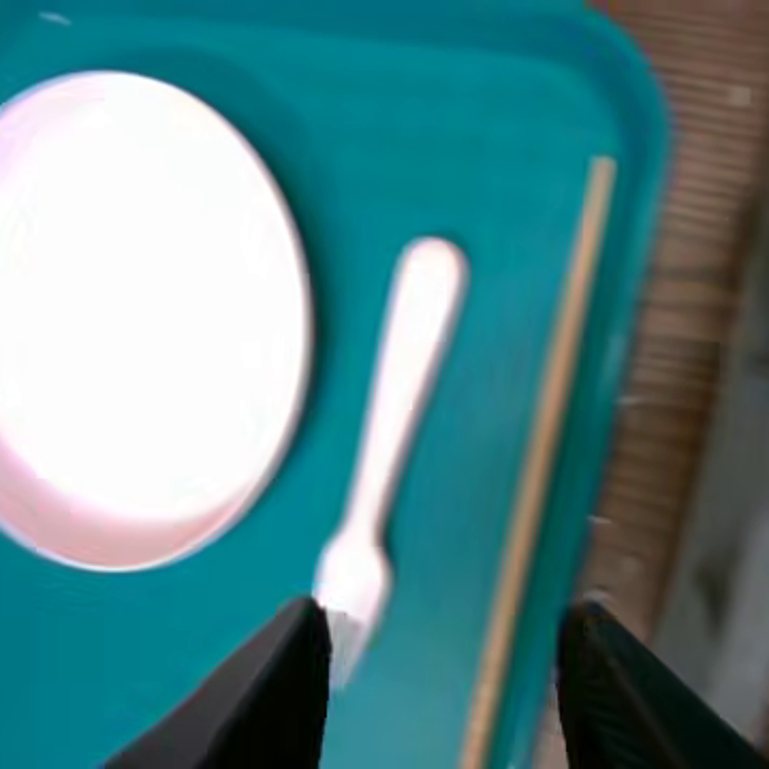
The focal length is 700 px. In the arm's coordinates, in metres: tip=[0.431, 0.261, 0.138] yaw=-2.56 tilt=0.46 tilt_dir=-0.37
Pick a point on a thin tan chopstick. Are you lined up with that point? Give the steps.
Thin tan chopstick: at (528, 505)
Going straight down, the gripper lands at: (558, 467)
Offset right in the image: about -0.011 m
Offset up in the image: about -0.014 m
Image right, in the arm's axes = (cos(yaw), sin(yaw)) = (cos(-2.56), sin(-2.56)) = (-0.836, -0.549)
Image up, in the arm's axes = (-sin(yaw), cos(yaw)) = (0.549, -0.836)
Move = offset right * image right + offset up * image up = -0.011 * (-0.836, -0.549) + (-0.014) * (0.549, -0.836) = (0.002, 0.018) m
Goal = tip + move = (0.431, 0.261) + (0.002, 0.018) = (0.433, 0.279) m
Length of the move = sqrt(0.002^2 + 0.018^2) = 0.018 m
Lined up (within 0.02 m)? 0.018 < 0.02, so yes
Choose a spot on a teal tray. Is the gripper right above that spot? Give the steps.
Teal tray: at (430, 120)
Going straight down, the gripper lands at: (558, 467)
Offset right in the image: about -0.047 m
Offset up in the image: about 0.116 m
Image right, in the arm's axes = (cos(yaw), sin(yaw)) = (cos(-2.56), sin(-2.56)) = (-0.836, -0.549)
Image up, in the arm's axes = (-sin(yaw), cos(yaw)) = (0.549, -0.836)
Move = offset right * image right + offset up * image up = -0.047 * (-0.836, -0.549) + 0.116 * (0.549, -0.836) = (0.103, -0.071) m
Goal = tip + move = (0.431, 0.261) + (0.103, -0.071) = (0.534, 0.190) m
Length of the move = sqrt(0.103^2 + (-0.071)^2) = 0.125 m
Lined up (within 0.02 m)? 0.125 >= 0.02, so no
